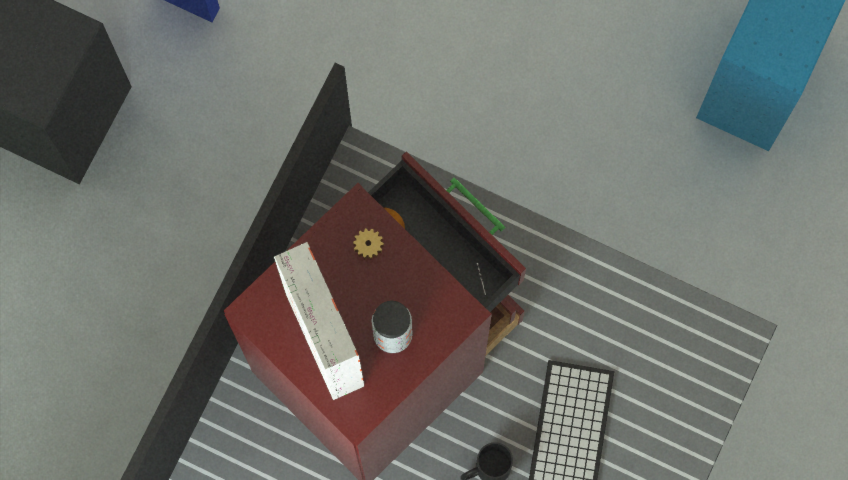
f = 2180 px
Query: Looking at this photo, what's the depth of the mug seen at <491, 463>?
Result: About 13.8 ft
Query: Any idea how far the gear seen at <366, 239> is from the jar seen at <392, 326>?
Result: About 0.7 ft
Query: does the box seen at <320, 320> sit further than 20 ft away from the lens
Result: No
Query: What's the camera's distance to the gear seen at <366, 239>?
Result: About 12.0 ft
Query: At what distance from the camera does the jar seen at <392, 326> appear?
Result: About 11.5 ft
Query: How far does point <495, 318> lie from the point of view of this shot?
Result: About 13.5 ft
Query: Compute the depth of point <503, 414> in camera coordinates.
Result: About 13.8 ft
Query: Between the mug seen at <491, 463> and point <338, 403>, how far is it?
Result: About 2.1 ft
